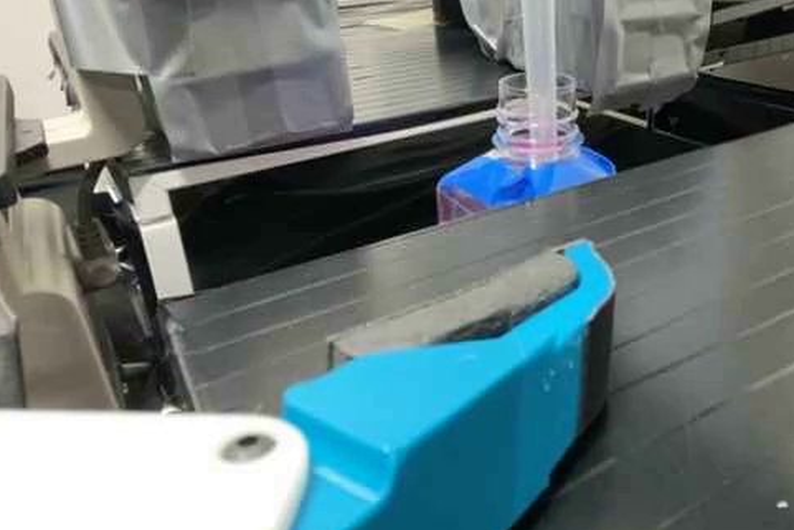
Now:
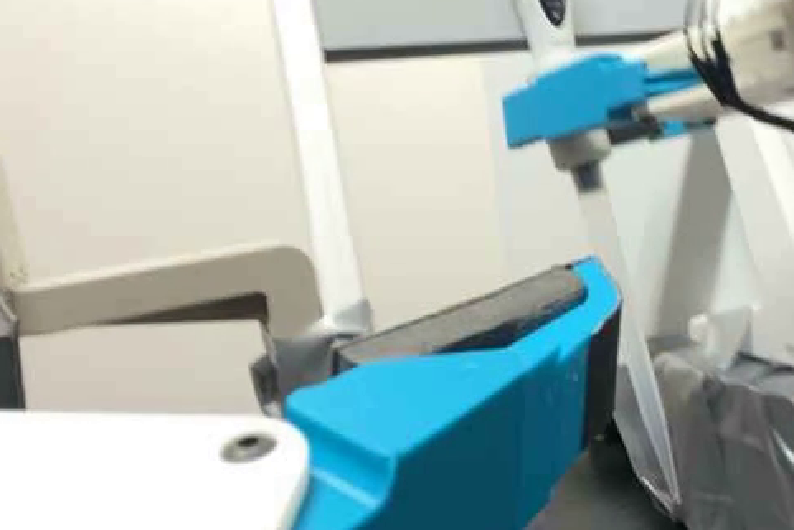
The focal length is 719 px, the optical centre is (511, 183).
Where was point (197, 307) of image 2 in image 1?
out of view
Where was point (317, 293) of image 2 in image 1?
out of view
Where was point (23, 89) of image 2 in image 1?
out of view
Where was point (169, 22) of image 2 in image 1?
out of view
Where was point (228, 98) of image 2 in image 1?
out of view
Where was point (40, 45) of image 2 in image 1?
out of view
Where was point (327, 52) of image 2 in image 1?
out of view
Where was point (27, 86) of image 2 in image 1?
out of view
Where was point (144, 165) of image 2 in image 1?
out of view
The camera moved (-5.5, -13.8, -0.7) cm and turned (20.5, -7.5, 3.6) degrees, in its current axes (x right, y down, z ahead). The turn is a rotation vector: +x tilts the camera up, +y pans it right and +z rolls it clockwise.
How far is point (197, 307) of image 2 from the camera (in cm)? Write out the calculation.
Same point in image 1: out of view, so can't triangulate
Estimated depth ≈ 31.6 cm
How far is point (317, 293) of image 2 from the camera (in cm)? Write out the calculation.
Same point in image 1: out of view, so can't triangulate
Estimated depth ≈ 33.2 cm
